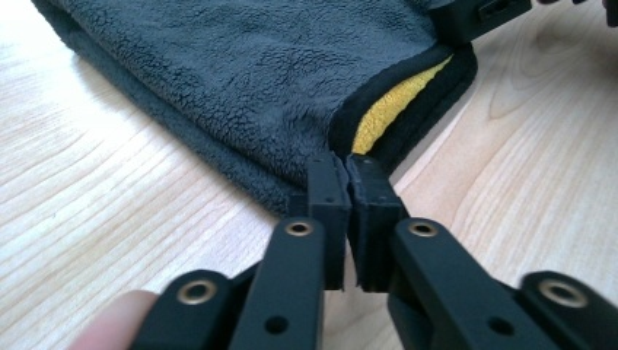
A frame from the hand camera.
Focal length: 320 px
Which is the far one, the surface at 340,59 or the surface at 585,83?
Options: the surface at 585,83 | the surface at 340,59
the surface at 585,83
Along the viewing direction, how far away is the surface at 573,187?
Options: 5.3 in | 1.3 in | 2.6 in
5.3 in
Tell me if the surface at 75,172 is beyond 10 in from the camera.
Options: No | Yes
No
